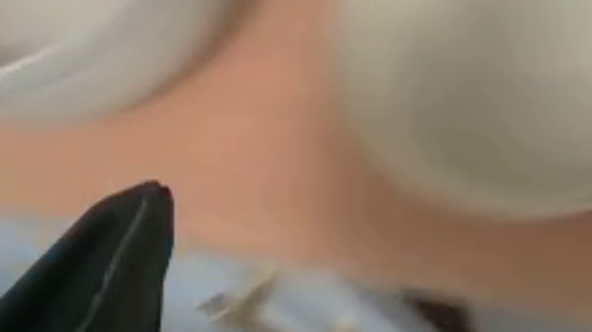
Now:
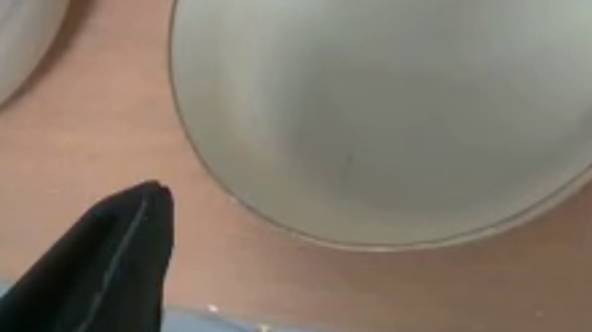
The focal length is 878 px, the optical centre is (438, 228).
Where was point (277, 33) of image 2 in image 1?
[406, 40]
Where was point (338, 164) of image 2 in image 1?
[456, 149]
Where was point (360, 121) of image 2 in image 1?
[475, 116]
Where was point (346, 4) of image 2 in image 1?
[466, 19]
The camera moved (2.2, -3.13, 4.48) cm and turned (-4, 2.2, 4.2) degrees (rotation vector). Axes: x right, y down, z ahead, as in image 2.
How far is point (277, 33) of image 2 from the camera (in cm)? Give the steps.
Match in image 1: (406, 40)
Lens distortion: small
Corrected for the turn = (406, 40) rotated by (4, -2.2, -4.2) degrees = (355, -22)
Disparity in x = 355 − 277 = 78 px
Pixels from centre = 355 − 438 = -83 px
Depth = (focal length × move right − pixels from centre × move ahead) ÷ disparity = (878 × 2.2 − (-83) × 4.48) ÷ 78 = (1931.6 − (-371.84)) ÷ 78 = 2303.44 ÷ 78 = 29.5 cm
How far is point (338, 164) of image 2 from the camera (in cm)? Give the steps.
Match in image 1: (456, 149)
Lens distortion: small
Corrected for the turn = (456, 149) rotated by (4, -2.2, -4.2) degrees = (414, 87)
Disparity in y = 87 − 164 = -77 px
Pixels from centre = 87 − 228 = -141 px
Depth = (focal length × move down − pixels from centre × move ahead) ÷ disparity = (878 × (-3.13) − (-141) × 4.48) ÷ (-77) = (-2748.14 − (-631.68)) ÷ (-77) = -2116.46 ÷ (-77) = 27.5 cm
